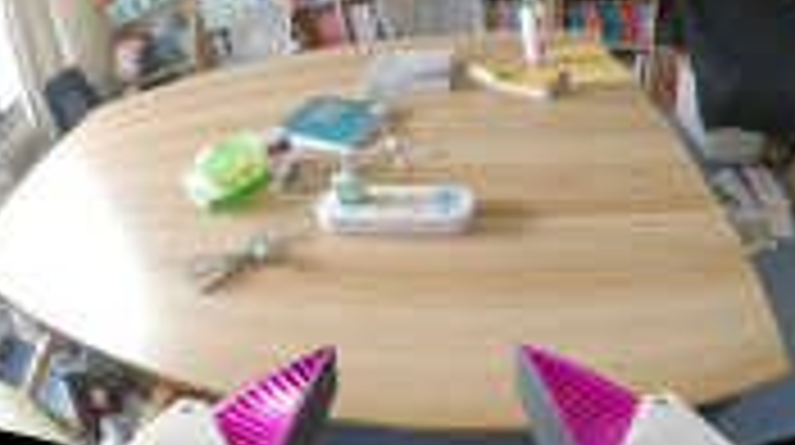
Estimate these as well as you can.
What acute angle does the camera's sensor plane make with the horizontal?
about 48 degrees

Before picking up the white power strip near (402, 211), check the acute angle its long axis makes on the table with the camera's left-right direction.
about 10 degrees

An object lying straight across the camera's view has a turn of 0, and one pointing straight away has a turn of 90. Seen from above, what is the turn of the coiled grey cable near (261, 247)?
about 30 degrees

